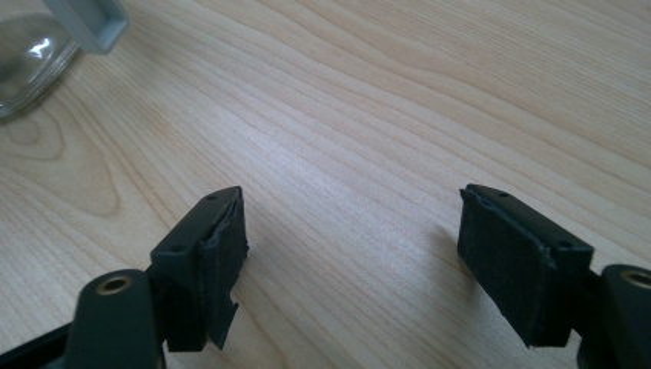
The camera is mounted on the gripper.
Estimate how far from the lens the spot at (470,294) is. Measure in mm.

102 mm

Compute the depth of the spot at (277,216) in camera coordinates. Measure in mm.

114 mm

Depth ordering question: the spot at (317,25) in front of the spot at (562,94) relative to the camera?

Nope

